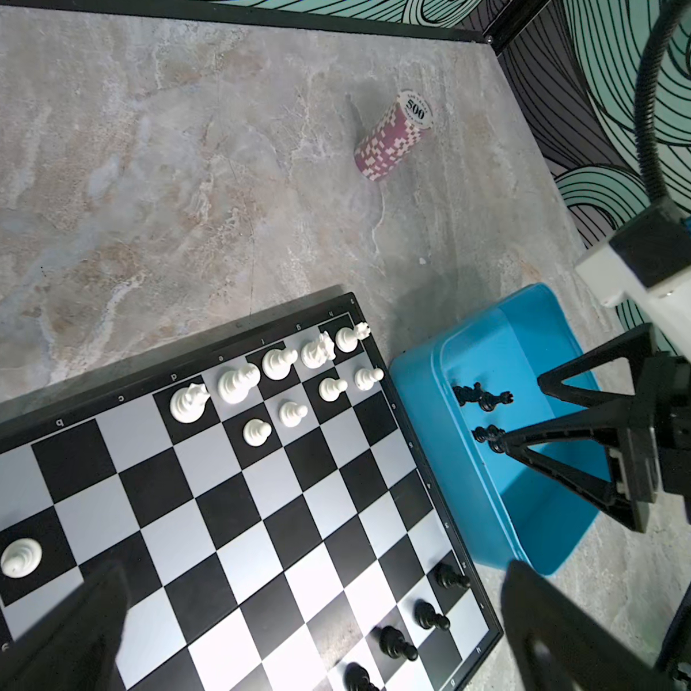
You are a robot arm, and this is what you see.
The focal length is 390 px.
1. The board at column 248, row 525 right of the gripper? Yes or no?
no
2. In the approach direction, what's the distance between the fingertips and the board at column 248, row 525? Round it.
0.11m
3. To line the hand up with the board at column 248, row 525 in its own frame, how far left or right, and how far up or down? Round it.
0.04m left / 0.11m down
